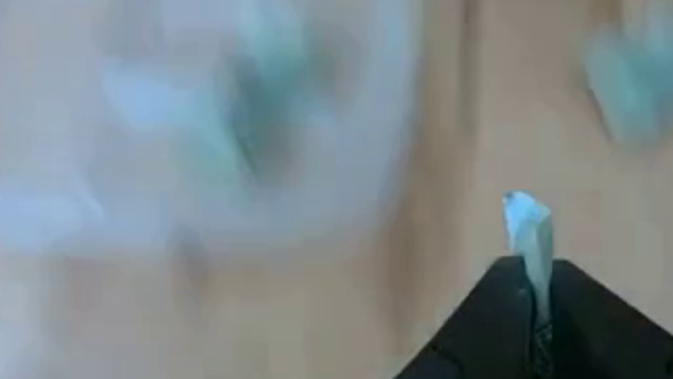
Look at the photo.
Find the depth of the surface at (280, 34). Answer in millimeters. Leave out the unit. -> 223
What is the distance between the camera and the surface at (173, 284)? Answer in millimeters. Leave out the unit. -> 209
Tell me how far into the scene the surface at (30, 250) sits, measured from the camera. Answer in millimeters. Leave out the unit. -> 235
